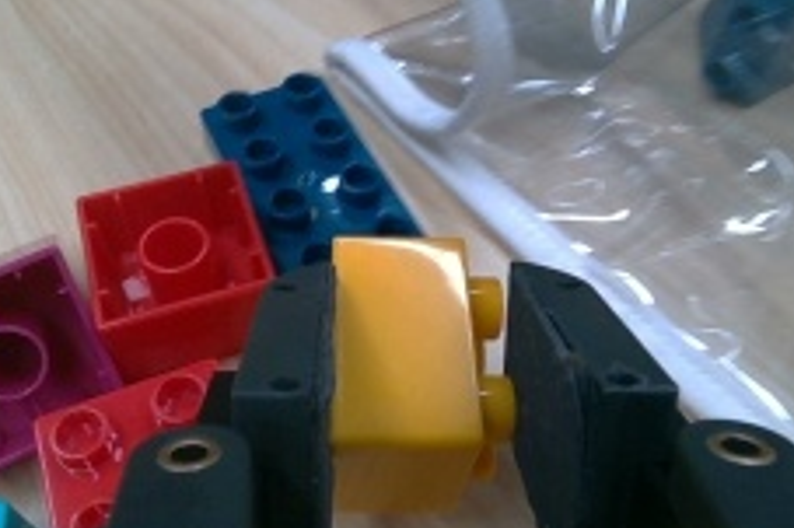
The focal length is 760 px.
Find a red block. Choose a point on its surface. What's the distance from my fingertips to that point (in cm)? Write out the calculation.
Where the fingertips would meet: at (419, 317), depth ≈ 11.2 cm
Red block: at (173, 239), depth ≈ 14.4 cm
Ahead = object depth - fingertip depth = 14.4 - 11.2 = 3.2 cm
Right of the fingertips ≈ -4.4 cm
Down from the fingertips ≈ -1.3 cm
Distance = √(ahead² + right² + down²) = √(3.2² + (-4.4)² + (-1.3)²) = 5.6 cm
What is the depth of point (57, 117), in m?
0.192
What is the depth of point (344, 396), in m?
0.092
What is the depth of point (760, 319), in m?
0.156
